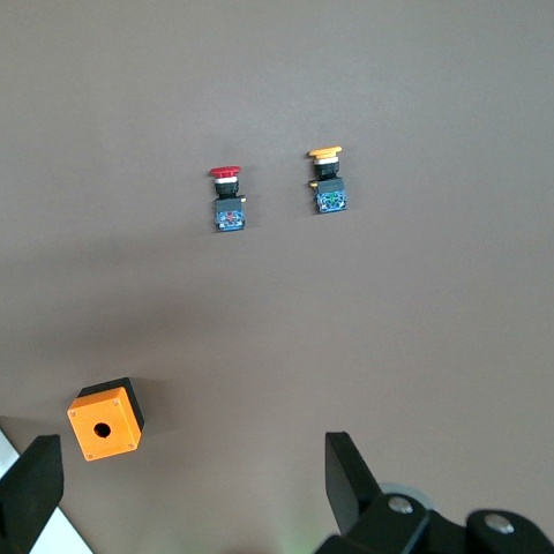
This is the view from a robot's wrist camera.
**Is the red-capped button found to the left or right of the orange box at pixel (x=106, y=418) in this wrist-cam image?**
right

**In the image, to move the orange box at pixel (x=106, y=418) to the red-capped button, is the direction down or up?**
up

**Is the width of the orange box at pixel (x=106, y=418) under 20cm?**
yes

